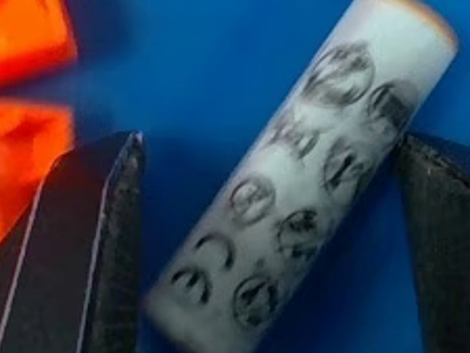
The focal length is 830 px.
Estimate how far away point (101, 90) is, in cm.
10.9
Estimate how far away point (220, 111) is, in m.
0.11
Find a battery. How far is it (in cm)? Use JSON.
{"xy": [308, 209], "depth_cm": 9.7}
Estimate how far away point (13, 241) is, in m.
0.08
